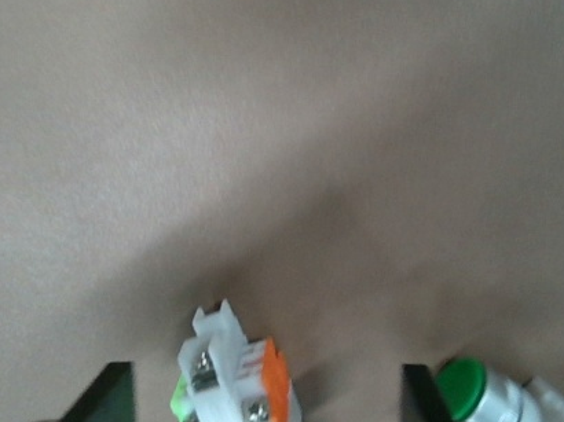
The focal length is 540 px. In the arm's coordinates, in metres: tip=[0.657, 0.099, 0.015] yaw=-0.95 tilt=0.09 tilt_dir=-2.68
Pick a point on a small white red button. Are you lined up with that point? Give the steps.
Small white red button: at (235, 415)
Where the gripper would land: (267, 401)
Error right in the image: about -0.007 m
Error up in the image: about 0.005 m (measured in the arm's xy plane; from this camera angle, the point appears below the landing spot)
Image right, in the arm's axes = (cos(yaw), sin(yaw)) = (cos(-0.95), sin(-0.95)) = (0.582, -0.813)
Image up, in the arm's axes = (-sin(yaw), cos(yaw)) = (0.813, 0.582)
Move = error right * image right + error up * image up = -0.007 * (0.582, -0.813) + 0.005 * (0.813, 0.582) = (0.000, 0.009) m
New position = tip + move = (0.657, 0.099) + (0.000, 0.009) = (0.657, 0.108) m
Length of the move = sqrt(0.000^2 + 0.009^2) = 0.009 m
Lined up (within 0.02 m)? 0.009 < 0.02, so yes
